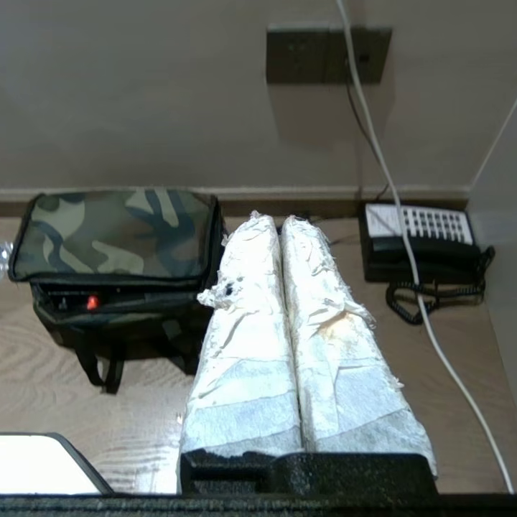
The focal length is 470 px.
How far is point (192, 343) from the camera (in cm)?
79.8
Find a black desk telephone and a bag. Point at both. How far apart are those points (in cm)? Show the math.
Black desk telephone: pixel (452, 259), depth ≈ 83.8 cm
Bag: pixel (116, 248), depth ≈ 74.1 cm
Gap in the image plane ≈ 58.1 cm
Depth gap = 83.8 - 74.1 = 9.7 cm
Total distance = √(gap in the image plane² + depth gap²) = √(58.1² + 9.7²) = 58.9 cm
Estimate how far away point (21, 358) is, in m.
0.831
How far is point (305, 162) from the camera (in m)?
0.875
